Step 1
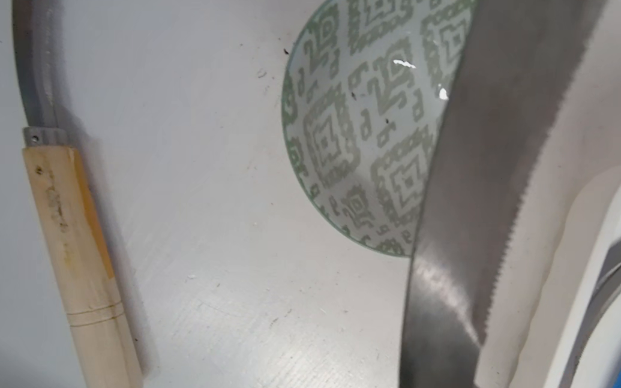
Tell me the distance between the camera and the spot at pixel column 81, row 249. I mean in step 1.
24.2 cm
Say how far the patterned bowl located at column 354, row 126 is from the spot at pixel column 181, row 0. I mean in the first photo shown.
11.1 cm
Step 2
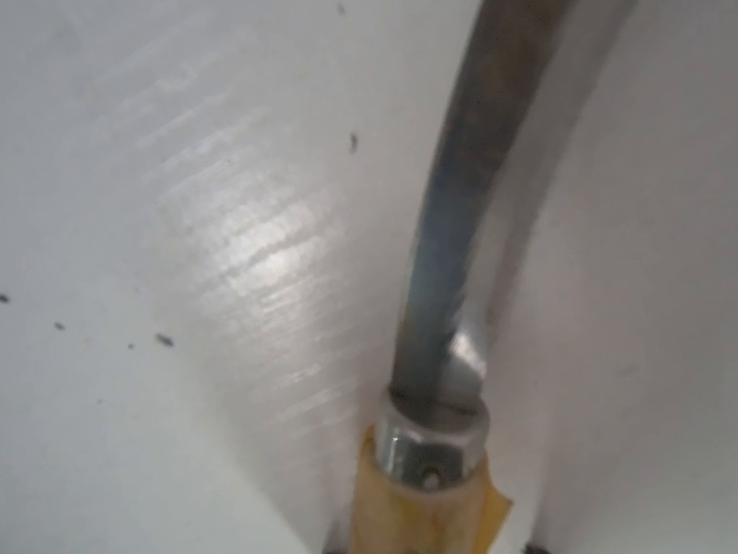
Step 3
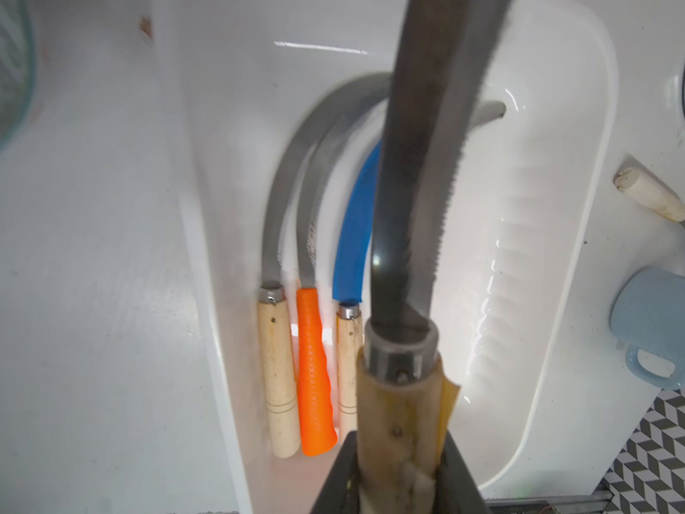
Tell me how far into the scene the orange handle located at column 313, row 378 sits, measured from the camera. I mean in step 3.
24.1 cm
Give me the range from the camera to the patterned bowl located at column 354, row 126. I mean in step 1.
23.3 cm
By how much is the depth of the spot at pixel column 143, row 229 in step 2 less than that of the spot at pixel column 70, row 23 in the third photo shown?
9.3 cm
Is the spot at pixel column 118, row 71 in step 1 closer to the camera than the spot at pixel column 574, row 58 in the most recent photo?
no
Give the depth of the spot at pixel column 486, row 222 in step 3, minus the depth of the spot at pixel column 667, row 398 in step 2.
18.4 cm
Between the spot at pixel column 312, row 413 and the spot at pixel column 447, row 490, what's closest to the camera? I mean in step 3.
the spot at pixel column 447, row 490
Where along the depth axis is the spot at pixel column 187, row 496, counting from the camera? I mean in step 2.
8.8 cm
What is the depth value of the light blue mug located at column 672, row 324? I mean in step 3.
27.7 cm
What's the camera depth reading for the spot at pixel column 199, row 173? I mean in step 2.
6.5 cm
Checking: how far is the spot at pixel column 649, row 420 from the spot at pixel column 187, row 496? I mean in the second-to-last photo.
9.1 cm
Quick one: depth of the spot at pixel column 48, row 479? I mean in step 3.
22.9 cm
